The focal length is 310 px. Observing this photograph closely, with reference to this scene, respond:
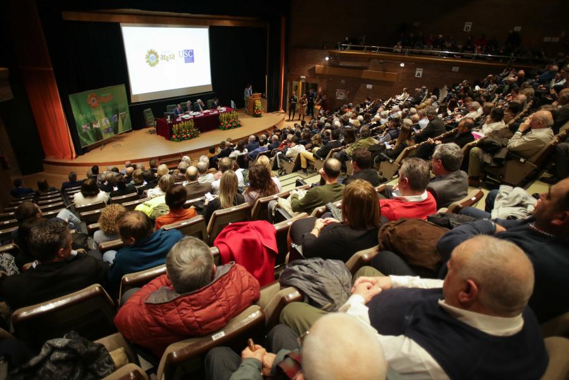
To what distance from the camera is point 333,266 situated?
65.7 inches

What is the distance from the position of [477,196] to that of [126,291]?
9.57ft

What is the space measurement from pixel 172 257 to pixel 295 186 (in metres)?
3.23

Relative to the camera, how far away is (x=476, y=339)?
1017mm

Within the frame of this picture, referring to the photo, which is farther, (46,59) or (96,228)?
(46,59)

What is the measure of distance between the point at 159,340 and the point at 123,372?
229 millimetres

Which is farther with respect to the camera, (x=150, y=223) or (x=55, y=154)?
(x=55, y=154)

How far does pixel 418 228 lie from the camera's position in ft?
5.89

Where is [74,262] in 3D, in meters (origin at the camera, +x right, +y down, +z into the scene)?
(-1.39, 0.48, 2.04)

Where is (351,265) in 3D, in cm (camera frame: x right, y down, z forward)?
(40, 45, 182)

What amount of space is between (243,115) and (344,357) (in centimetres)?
1439

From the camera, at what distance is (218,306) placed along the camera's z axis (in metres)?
1.41

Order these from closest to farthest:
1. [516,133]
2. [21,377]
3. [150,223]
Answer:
[21,377], [150,223], [516,133]

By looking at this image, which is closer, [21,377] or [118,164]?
[21,377]

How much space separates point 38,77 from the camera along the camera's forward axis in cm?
796

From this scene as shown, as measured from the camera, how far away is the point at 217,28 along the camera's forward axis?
13539 millimetres

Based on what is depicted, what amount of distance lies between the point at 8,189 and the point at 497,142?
32.2 feet

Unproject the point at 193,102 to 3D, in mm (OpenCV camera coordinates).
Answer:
(-3885, -3750, 13203)

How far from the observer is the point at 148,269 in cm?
211

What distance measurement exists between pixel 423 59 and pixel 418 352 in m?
13.6

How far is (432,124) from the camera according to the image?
5.16 m

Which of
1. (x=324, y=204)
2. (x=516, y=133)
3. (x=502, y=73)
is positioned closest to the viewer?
(x=324, y=204)

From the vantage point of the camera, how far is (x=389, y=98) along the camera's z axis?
13344mm
